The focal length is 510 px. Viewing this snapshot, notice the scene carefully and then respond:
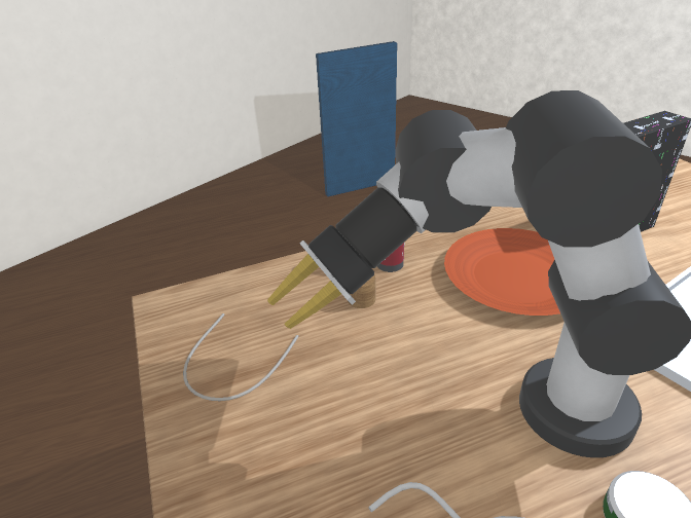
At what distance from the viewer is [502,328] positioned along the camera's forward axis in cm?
83.9

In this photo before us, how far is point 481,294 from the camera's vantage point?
0.894 m

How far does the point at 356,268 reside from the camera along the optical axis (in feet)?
1.950

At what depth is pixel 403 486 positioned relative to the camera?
24.16 inches

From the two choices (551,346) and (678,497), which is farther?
(551,346)

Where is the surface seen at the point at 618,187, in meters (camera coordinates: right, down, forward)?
(0.232, -0.061, 0.442)

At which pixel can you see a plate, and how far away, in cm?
(504,270), 95.7 cm

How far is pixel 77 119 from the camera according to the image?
247.8cm

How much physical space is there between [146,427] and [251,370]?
0.550ft

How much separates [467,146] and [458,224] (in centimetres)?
9.6

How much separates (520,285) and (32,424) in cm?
168.9

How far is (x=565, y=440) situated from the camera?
2.097 feet

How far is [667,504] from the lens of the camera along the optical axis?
560mm

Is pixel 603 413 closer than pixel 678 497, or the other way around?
pixel 678 497

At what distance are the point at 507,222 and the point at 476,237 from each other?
0.122 m

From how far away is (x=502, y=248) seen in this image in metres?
1.012

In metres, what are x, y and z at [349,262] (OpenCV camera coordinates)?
(0.004, 0.004, 0.599)
